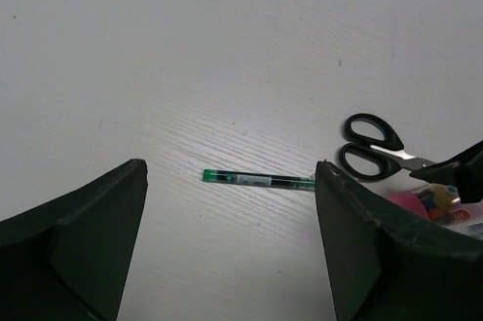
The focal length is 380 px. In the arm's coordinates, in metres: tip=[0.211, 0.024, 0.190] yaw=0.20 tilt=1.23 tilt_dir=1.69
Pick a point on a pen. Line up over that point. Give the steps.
Pen: pixel (268, 180)
Spot straight below the gripper: (192, 215)
Error right in the picture ≈ 0.062 m
Error up in the picture ≈ 0.030 m
Picture right, in the arm's axes = (cos(yaw), sin(yaw)) = (cos(0.20), sin(0.20)) = (0.980, 0.199)
Picture up, in the arm's axes = (-sin(yaw), cos(yaw)) = (-0.199, 0.980)
Move = error right × picture right + error up × picture up = 0.062 × (0.980, 0.199) + 0.030 × (-0.199, 0.980) = (0.055, 0.042) m
Target = tip + move = (0.211, 0.024) + (0.055, 0.042) = (0.266, 0.066) m
Distance to move = √(0.055² + 0.042²) = 0.069 m
Lined up before moving (within 0.02 m)? 0.069 ≥ 0.02, so no
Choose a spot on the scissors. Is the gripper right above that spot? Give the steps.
Scissors: pixel (385, 153)
Spot straight below the gripper: (192, 215)
Error right in the picture ≈ 0.179 m
Error up in the picture ≈ 0.061 m
Picture right, in the arm's axes = (cos(yaw), sin(yaw)) = (cos(0.20), sin(0.20)) = (0.980, 0.199)
Picture up, in the arm's axes = (-sin(yaw), cos(yaw)) = (-0.199, 0.980)
Move = error right × picture right + error up × picture up = 0.179 × (0.980, 0.199) + 0.061 × (-0.199, 0.980) = (0.163, 0.095) m
Target = tip + move = (0.211, 0.024) + (0.163, 0.095) = (0.374, 0.119) m
Distance to move = √(0.163² + 0.095²) = 0.189 m
Lined up (within 0.02 m)? 0.189 ≥ 0.02, so no
